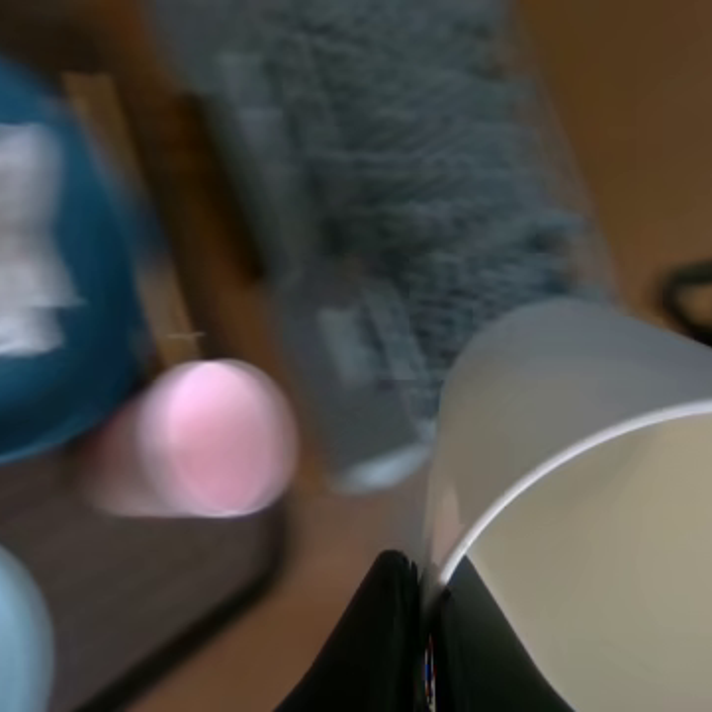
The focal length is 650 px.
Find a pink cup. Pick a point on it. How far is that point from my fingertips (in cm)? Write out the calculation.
Where the fingertips would meet: pixel (407, 584), depth ≈ 9.5 cm
Pink cup: pixel (192, 455), depth ≈ 30.5 cm
Ahead = object depth − fingertip depth = 30.5 − 9.5 = 21.0 cm
Right of the fingertips ≈ -10.4 cm
Down from the fingertips ≈ 1.3 cm
Distance = √(ahead² + right² + down²) = √(21.0² + (-10.4)² + 1.3²) = 23.5 cm
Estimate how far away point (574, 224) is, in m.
0.866
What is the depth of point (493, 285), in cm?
70.6
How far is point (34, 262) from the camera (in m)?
0.321
